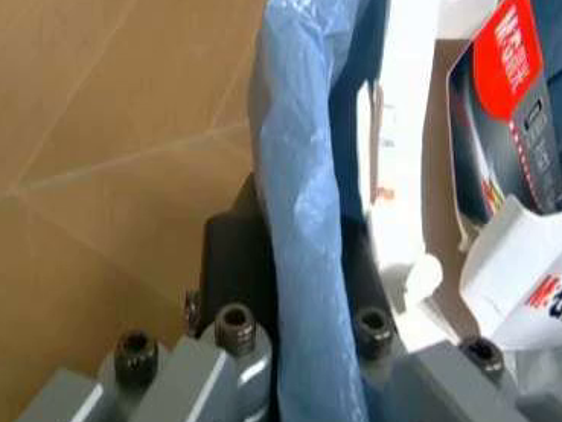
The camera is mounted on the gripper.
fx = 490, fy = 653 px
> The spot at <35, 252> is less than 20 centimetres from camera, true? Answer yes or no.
no
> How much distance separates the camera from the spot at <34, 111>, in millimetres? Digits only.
486
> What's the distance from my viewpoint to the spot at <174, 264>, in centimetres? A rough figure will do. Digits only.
46
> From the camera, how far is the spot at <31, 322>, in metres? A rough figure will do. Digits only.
0.41
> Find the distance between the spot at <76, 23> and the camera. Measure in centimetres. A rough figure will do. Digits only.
54
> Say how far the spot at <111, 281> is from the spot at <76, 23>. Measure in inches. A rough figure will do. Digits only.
10
